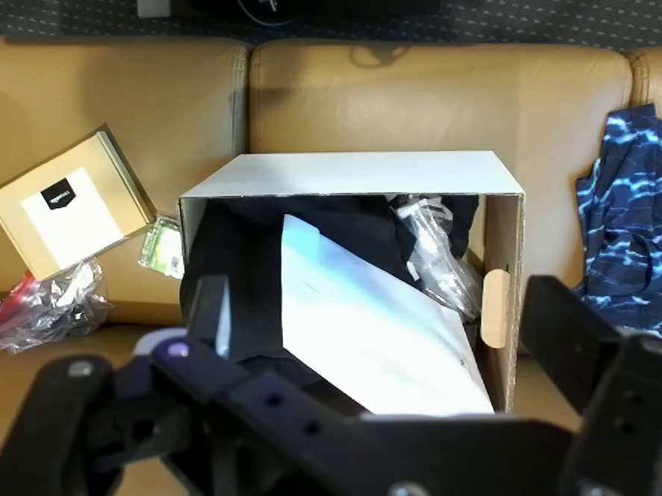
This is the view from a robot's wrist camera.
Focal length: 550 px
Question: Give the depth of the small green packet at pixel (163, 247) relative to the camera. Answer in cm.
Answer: approx. 89.2 cm

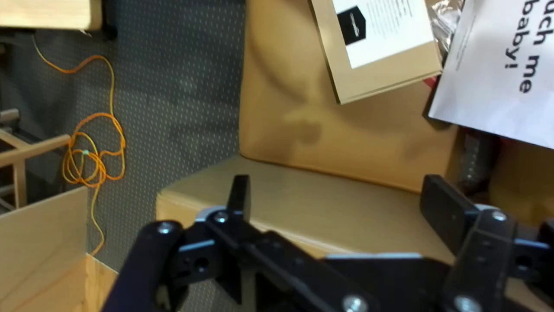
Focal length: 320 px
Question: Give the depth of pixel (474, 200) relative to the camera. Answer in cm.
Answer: approx. 53.9 cm

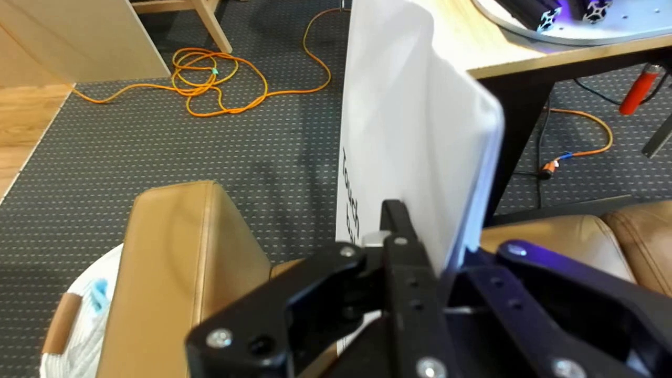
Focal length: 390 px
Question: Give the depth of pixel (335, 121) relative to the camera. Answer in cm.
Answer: approx. 144.2 cm

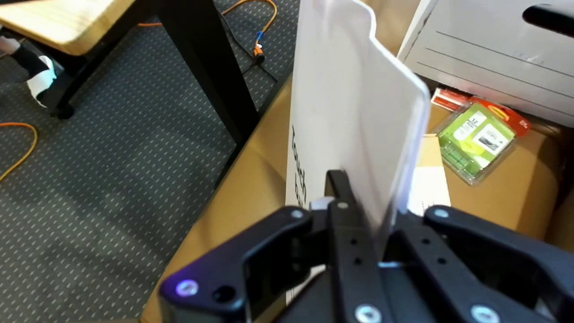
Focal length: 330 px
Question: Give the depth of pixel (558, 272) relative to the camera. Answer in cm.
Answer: approx. 9.2 cm

